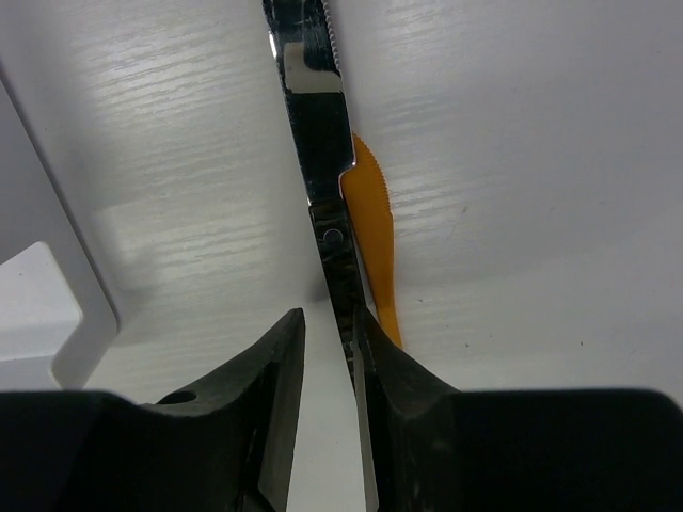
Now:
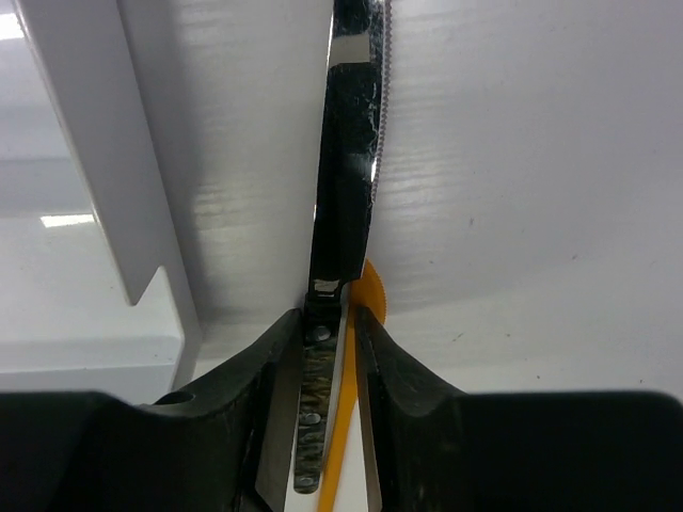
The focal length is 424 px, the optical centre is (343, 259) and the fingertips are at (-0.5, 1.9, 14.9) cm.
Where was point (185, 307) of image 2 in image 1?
[85, 288]
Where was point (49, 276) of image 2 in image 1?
out of view
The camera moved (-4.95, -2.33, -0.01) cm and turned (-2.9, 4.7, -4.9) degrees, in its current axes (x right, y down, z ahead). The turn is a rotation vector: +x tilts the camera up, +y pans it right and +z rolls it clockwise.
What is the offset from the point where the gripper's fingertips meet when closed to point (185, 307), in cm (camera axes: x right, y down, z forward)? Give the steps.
Match in image 1: (85, 288)
Lens distortion: small
Corrected for the turn = (85, 288) rotated by (2.9, -4.7, 4.9) degrees = (34, 243)
Shift in x = 34 - 185 = -151 px
Pixels from centre = 34 - 343 = -309 px
Depth = (focal length * move right - pixels from centre * move ahead) / shift = (424 * (-4.95) - (-309) * (-0.01)) / (-151) = (-2098.8 - 3.09) / (-151) = -2101.89 / (-151) = 13.9 cm
Right of the camera = (x - centre x) * depth / focal length = (185 - 343) * 13.9 / 424 = -5.2 cm
Down from the camera = (y - centre y) * depth / focal length = (307 - 259) * 13.9 / 424 = 1.6 cm
Offset = (right, down, depth) - fingertips = (-5.2, 1.6, 13.9) - (-0.5, 1.9, 14.9) = (-4.7, -0.3, -1.0) cm
Is that point where the fingertips would close? maybe
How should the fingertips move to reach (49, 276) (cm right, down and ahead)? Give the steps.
Match in image 1: out of view, so can't triangulate
Depth: about 13.1 cm
Right of the camera = (x - centre x) * depth / focal length = (49 - 343) * 13.1 / 424 = -9.1 cm
Down from the camera = (y - centre y) * depth / focal length = (276 - 259) * 13.1 / 424 = 0.5 cm
Offset = (right, down, depth) - fingertips = (-9.1, 0.5, 13.1) - (-0.5, 1.9, 14.9) = (-8.6, -1.4, -1.8) cm
Is that point where the fingertips would close? no
